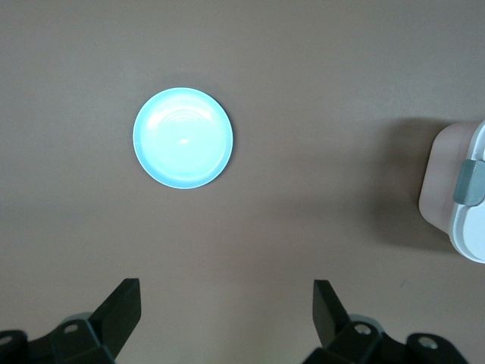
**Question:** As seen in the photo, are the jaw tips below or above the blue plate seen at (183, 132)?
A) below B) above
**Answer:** A

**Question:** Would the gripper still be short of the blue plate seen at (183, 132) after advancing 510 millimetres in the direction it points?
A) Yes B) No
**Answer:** B

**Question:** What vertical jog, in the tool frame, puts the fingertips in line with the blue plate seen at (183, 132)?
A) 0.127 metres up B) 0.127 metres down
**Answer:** A

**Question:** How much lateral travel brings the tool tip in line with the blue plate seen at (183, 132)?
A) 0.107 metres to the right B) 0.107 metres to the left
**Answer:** B

